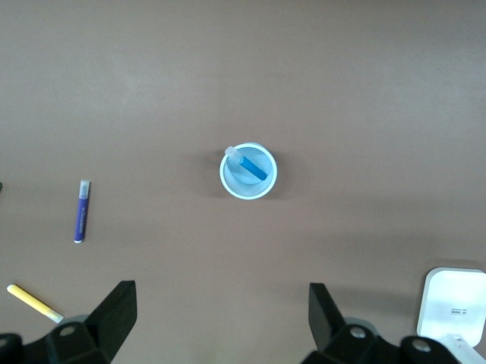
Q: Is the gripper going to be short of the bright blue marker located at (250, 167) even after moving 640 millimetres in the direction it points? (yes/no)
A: no
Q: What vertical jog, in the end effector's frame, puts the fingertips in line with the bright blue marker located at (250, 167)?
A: up by 47 millimetres
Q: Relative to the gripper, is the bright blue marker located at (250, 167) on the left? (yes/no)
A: no
